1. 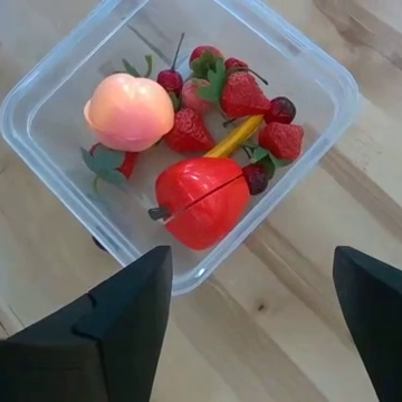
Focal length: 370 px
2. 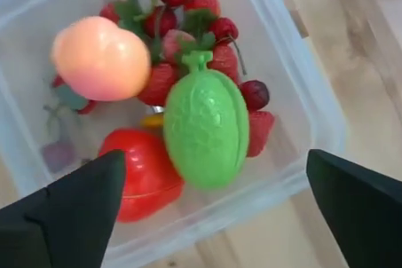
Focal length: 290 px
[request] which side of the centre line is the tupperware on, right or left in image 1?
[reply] left
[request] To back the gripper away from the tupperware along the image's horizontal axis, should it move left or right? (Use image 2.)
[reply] right
